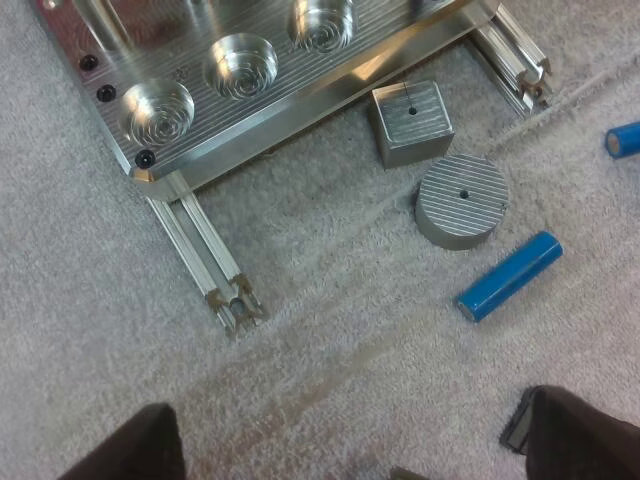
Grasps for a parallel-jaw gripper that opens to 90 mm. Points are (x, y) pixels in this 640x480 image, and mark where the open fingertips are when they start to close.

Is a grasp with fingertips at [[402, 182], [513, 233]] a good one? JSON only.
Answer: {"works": true}

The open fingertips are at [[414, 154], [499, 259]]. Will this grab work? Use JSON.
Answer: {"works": false, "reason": "blocked"}

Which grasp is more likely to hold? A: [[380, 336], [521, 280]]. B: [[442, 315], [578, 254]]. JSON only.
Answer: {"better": "B", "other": "finger_hits_object"}

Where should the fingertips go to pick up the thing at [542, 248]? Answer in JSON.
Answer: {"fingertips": [[445, 312], [568, 245]]}

